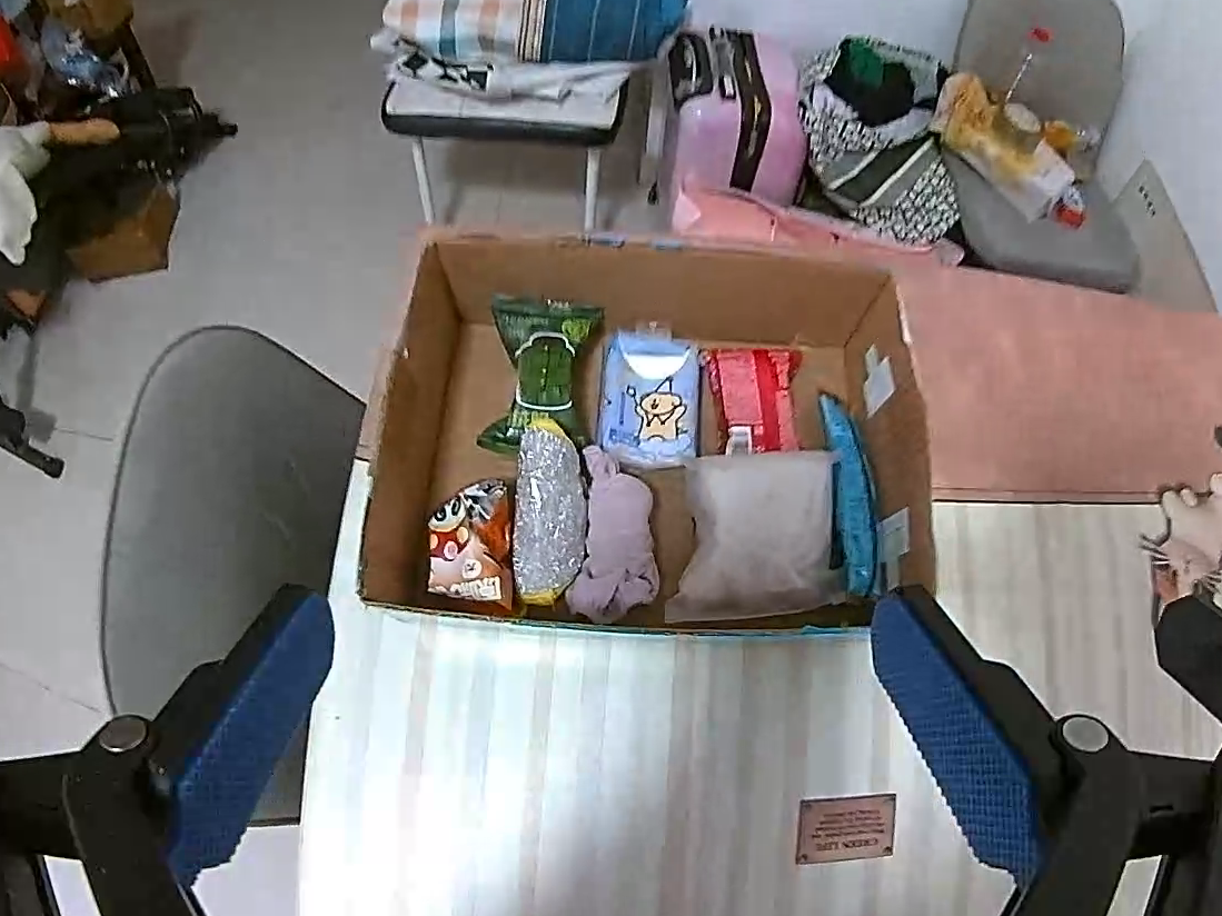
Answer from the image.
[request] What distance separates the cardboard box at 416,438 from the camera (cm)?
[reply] 45.4
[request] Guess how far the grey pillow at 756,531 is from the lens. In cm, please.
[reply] 41.7
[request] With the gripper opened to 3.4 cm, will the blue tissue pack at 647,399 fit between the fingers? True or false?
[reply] false
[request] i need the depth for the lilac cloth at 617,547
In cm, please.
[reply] 43.6
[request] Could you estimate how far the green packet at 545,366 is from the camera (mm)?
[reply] 475
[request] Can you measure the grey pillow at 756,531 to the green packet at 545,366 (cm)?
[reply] 18.3
